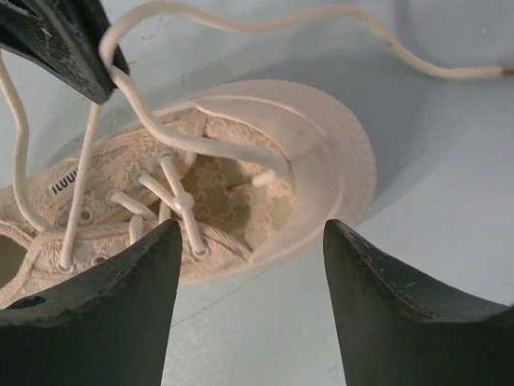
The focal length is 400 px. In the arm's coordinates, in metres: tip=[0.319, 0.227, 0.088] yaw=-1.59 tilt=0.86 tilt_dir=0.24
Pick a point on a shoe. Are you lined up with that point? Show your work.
Shoe: at (247, 162)
Where the gripper would land, going straight down: (272, 214)
Error right in the image ≈ -0.013 m
Error up in the image ≈ 0.023 m
Image right, in the arm's axes = (cos(yaw), sin(yaw)) = (cos(-1.59), sin(-1.59)) = (-0.019, -1.000)
Image up, in the arm's axes = (-sin(yaw), cos(yaw)) = (1.000, -0.019)
Move = error right × image right + error up × image up = -0.013 × (-0.019, -1.000) + 0.023 × (1.000, -0.019) = (0.023, 0.013) m
Goal = tip + move = (0.319, 0.227) + (0.023, 0.013) = (0.342, 0.240) m
Distance to move = √(0.023² + 0.013²) = 0.026 m
Lined up (within 0.02 m)? 0.026 ≥ 0.02, so no
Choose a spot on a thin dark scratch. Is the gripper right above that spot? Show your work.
Thin dark scratch: at (241, 286)
Where the gripper would land, going straight down: (272, 214)
Error right in the image ≈ -0.031 m
Error up in the image ≈ -0.052 m
Image right, in the arm's axes = (cos(yaw), sin(yaw)) = (cos(-1.59), sin(-1.59)) = (-0.019, -1.000)
Image up, in the arm's axes = (-sin(yaw), cos(yaw)) = (1.000, -0.019)
Move = error right × image right + error up × image up = -0.031 × (-0.019, -1.000) + (-0.052) × (1.000, -0.019) = (-0.051, 0.032) m
Goal = tip + move = (0.319, 0.227) + (-0.051, 0.032) = (0.268, 0.259) m
Distance to move = √((-0.051)² + 0.032²) = 0.060 m
Lined up (within 0.02 m)? 0.060 ≥ 0.02, so no
